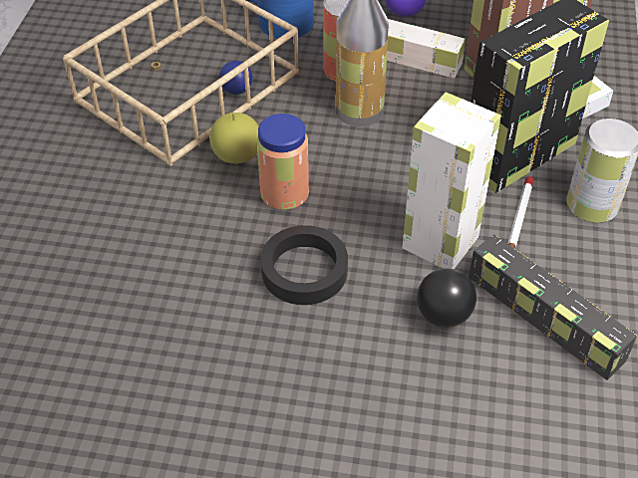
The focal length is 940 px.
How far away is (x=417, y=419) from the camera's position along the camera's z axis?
997mm

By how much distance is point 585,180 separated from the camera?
44.71 inches

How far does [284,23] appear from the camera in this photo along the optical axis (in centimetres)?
132.3

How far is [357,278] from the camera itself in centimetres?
112.4

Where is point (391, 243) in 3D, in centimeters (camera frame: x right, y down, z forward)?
(8.9, 0.6, 115.9)

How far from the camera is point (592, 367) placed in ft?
3.393

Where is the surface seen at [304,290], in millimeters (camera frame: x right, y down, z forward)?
(-17, 59, 1082)

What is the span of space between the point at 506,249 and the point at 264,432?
34.7cm

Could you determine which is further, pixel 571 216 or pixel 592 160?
pixel 571 216

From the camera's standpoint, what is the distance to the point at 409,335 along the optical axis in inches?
42.09

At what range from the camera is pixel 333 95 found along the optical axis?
134.3 cm

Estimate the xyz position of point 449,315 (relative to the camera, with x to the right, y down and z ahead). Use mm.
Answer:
(143, 84, 1033)

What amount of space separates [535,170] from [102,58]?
2.141ft

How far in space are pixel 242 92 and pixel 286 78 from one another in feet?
0.231

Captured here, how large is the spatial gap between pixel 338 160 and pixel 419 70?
0.737 feet

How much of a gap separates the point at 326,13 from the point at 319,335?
468 millimetres

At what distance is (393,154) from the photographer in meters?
1.262

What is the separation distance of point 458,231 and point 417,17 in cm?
51.6

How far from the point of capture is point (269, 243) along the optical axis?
112.9 centimetres
